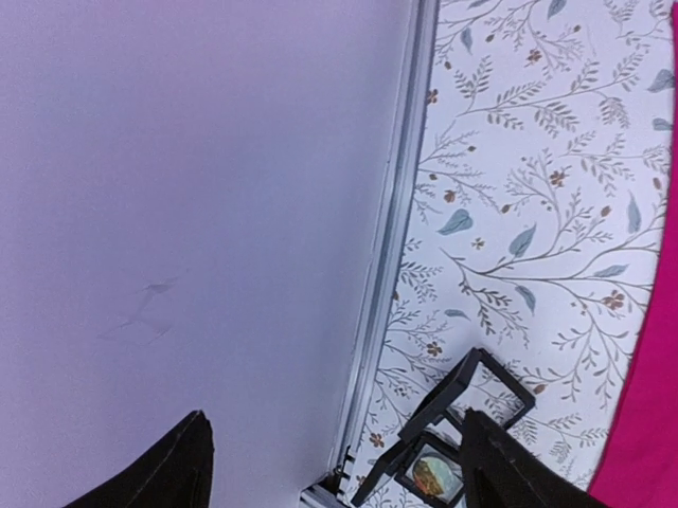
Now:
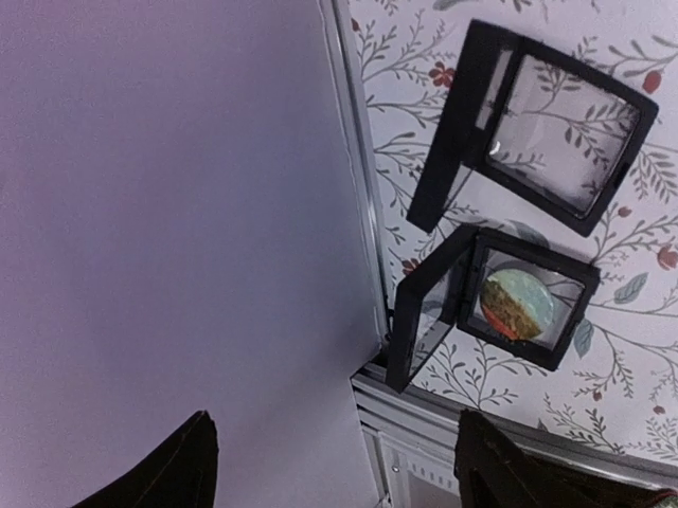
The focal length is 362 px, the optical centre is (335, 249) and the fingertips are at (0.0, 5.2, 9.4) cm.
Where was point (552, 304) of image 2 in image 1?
[453, 479]
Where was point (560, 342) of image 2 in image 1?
[454, 500]
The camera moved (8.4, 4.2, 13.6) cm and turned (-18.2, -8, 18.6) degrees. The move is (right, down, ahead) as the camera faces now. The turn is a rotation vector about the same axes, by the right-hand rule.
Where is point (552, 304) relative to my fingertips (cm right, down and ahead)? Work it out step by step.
Same point in image 1: (453, 479)
Lens distortion: too large to triangulate
Depth ~ 15.8 cm
Right of the camera ~ 10.9 cm
Down from the camera ~ 2.8 cm
From the fingertips = (right, down, depth) - fingertips = (10.9, 2.8, 15.8) - (0.0, 5.2, 9.4) = (10.9, -2.4, 6.4) cm
Would closing now pinch that exact spot? no
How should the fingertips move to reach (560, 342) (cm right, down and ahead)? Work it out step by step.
Same point in image 1: (454, 500)
Lens distortion: too large to triangulate
Depth ~ 16.7 cm
Right of the camera ~ 12.3 cm
Down from the camera ~ 5.1 cm
From the fingertips = (right, down, depth) - fingertips = (12.3, 5.1, 16.7) - (0.0, 5.2, 9.4) = (12.3, -0.1, 7.3) cm
Would closing now pinch that exact spot? no
